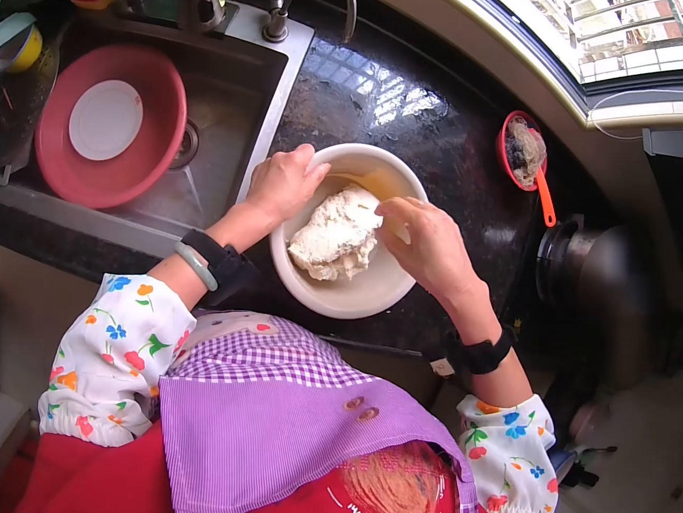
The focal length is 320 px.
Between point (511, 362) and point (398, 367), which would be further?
point (398, 367)

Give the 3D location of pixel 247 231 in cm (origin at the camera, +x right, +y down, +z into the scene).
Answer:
(-9.6, -2.6, 32.2)

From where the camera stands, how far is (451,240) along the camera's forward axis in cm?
30.6

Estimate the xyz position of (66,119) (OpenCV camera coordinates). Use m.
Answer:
(-0.567, -0.288, 0.440)

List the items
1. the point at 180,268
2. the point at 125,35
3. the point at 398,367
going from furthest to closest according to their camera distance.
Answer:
1. the point at 398,367
2. the point at 125,35
3. the point at 180,268

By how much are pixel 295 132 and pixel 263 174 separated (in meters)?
0.148

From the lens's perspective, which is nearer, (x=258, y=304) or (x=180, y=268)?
(x=180, y=268)

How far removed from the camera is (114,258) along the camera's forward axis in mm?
400

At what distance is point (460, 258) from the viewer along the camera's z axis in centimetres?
30.3

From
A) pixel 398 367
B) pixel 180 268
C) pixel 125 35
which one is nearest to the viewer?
pixel 180 268

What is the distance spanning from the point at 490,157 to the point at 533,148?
10.2cm

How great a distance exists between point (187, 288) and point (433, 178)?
468 millimetres

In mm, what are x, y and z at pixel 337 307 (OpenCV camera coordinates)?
(-5, 68, 431)

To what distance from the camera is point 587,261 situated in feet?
1.932

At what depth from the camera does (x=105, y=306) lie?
219 mm

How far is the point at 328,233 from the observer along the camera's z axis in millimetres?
442

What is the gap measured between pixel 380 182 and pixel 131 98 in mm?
529

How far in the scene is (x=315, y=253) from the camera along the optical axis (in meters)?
0.433

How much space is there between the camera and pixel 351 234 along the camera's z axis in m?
0.443

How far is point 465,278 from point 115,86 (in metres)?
0.712

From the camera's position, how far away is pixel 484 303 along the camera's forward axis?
300mm

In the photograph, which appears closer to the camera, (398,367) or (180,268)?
(180,268)

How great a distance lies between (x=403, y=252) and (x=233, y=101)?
0.534 metres
